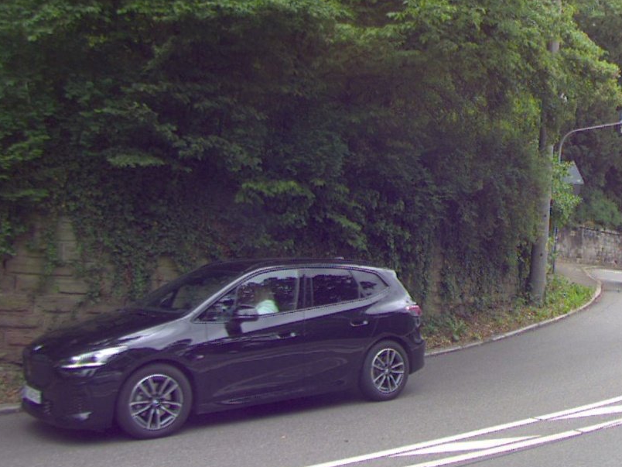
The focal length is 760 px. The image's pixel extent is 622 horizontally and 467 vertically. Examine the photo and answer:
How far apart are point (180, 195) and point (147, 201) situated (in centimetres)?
49

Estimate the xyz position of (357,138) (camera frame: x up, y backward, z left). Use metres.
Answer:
(1.37, -11.50, -0.73)

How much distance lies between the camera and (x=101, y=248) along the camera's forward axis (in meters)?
9.91

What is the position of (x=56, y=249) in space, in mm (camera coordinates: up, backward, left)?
(-201, -9671, 3048)

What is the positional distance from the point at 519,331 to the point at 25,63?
8954 millimetres

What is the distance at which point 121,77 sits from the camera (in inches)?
366

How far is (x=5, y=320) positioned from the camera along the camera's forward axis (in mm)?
9325

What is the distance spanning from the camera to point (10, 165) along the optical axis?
370 inches

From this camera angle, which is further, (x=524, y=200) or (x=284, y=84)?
(x=524, y=200)

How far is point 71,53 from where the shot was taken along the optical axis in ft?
30.0

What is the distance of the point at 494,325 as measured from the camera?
45.2 ft

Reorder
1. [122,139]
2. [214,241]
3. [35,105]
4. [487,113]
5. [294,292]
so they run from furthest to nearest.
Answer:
1. [487,113]
2. [214,241]
3. [122,139]
4. [35,105]
5. [294,292]

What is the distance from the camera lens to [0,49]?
348 inches

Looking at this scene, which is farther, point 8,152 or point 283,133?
point 283,133

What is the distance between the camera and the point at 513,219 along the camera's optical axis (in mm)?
14791

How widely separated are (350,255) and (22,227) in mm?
4949

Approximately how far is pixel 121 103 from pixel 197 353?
3.51 meters

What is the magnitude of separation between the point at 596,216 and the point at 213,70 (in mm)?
39965

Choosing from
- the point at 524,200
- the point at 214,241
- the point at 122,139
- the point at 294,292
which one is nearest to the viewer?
the point at 294,292

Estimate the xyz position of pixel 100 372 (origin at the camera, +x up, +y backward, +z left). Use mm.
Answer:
(-1254, -7339, 1935)

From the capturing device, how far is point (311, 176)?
10476mm

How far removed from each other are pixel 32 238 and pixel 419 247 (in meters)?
6.47

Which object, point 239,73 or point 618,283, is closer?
point 239,73
